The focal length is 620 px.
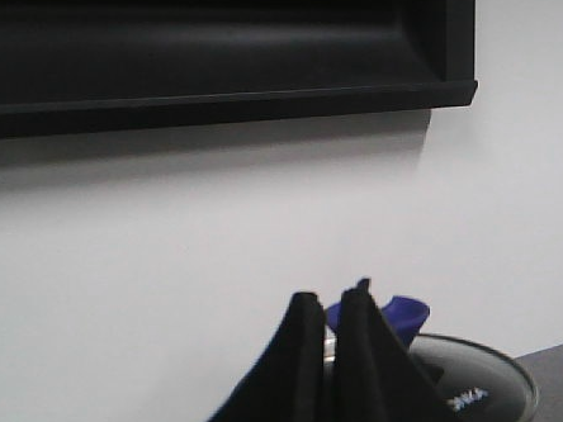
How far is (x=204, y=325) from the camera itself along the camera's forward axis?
589 mm

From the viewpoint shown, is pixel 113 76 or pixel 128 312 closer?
pixel 113 76

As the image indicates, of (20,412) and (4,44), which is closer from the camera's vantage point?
(4,44)

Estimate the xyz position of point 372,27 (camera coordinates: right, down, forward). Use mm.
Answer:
(87, -177, 585)

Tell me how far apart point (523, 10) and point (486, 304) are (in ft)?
1.097

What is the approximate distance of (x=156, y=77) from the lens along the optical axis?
0.498 metres

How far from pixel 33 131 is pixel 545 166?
54.8cm

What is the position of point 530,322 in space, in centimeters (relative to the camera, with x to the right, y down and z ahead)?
(29.5, 13.2, 73.6)

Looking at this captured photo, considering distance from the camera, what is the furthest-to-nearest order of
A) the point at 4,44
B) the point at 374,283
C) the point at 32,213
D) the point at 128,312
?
the point at 374,283
the point at 128,312
the point at 32,213
the point at 4,44

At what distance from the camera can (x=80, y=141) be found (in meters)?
0.528

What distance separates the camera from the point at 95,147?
534 mm

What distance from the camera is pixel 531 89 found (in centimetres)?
69.0

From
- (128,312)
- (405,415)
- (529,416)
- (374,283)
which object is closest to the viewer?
(405,415)

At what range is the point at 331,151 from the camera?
0.613 meters

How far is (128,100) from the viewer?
47.0 centimetres

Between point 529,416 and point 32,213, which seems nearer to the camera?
point 529,416

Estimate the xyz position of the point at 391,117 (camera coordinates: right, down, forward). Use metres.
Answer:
(0.113, -0.096, 0.632)

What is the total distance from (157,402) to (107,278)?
0.123m

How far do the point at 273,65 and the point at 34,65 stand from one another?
18.6cm

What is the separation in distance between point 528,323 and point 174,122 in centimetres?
49.2

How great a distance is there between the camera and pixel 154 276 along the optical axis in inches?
22.24

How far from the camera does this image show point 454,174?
0.669 meters

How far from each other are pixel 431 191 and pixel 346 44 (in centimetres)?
19.2
